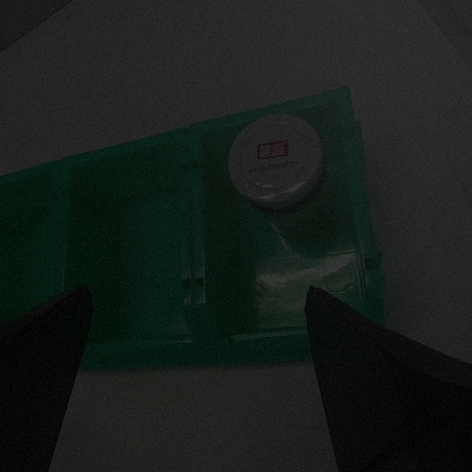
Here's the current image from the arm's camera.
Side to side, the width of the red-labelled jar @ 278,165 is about 0.054 m.
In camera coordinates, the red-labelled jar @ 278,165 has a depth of 0.253 m.
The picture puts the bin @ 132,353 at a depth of 0.326 m.
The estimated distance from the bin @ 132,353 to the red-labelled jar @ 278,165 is 0.188 m.
